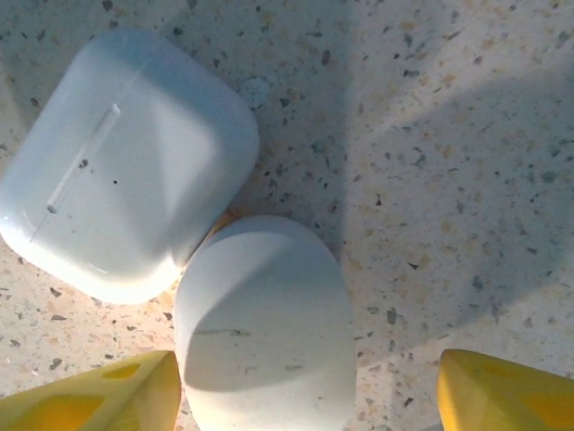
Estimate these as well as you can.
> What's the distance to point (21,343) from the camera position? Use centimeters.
I'd estimate 12.1 centimeters.
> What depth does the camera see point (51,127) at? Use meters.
Depth: 0.087 meters.
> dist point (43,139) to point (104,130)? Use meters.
Approximately 0.013 meters.
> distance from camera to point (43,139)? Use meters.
I'd estimate 0.087 meters.
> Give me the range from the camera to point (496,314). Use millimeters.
It's about 123 millimeters away.
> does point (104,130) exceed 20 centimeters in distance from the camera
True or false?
false
